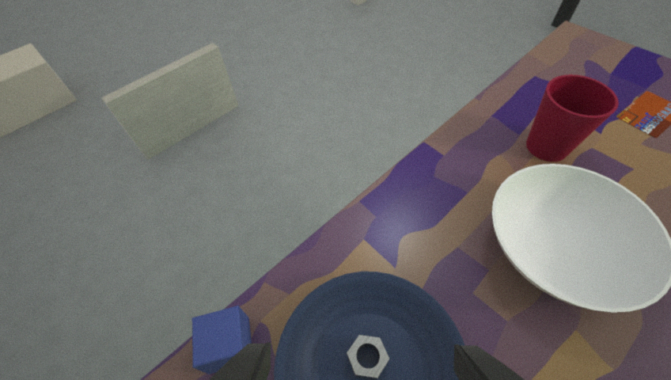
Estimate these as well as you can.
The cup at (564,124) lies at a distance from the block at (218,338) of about 16.4in.
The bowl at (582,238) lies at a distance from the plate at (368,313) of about 9.8in.
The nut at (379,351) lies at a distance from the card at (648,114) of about 19.7in.
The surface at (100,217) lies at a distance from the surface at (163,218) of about 10.6in.
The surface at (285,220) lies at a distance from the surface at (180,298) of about 18.5in.
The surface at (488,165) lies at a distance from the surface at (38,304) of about 61.4in.
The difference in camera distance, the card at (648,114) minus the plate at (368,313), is 5.7in.
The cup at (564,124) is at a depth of 15.2in.
